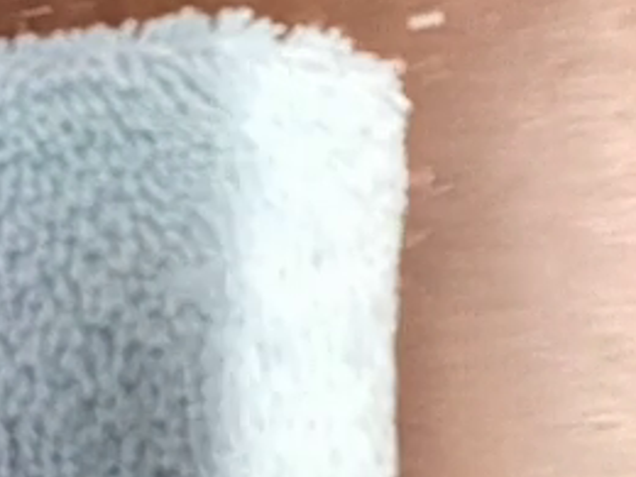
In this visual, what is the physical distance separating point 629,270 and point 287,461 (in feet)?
0.208

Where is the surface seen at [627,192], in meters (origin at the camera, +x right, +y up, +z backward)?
(0.042, 0.007, -0.109)

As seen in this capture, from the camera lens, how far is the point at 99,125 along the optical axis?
0.221 feet

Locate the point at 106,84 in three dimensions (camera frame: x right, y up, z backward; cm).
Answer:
(-1.8, 1.4, -6.8)

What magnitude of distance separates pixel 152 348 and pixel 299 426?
1.4 centimetres

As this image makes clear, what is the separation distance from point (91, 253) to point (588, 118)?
0.073 metres

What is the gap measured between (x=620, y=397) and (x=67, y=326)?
75 mm

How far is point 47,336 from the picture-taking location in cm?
6.6

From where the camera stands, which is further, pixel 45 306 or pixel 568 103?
pixel 568 103

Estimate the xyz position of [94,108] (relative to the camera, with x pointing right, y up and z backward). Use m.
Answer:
(-0.019, 0.011, -0.068)

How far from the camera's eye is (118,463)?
0.064 m

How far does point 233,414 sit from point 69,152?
26 millimetres

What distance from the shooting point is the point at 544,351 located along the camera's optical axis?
0.106 m

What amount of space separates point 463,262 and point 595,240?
0.019 m

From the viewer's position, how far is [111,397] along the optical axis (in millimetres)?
65

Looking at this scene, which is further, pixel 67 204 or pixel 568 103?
pixel 568 103

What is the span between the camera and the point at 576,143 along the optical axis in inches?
4.31

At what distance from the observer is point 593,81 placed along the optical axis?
11.0 cm

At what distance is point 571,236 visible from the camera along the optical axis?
10.8cm

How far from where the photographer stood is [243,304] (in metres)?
0.065

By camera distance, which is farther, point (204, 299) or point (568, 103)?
point (568, 103)
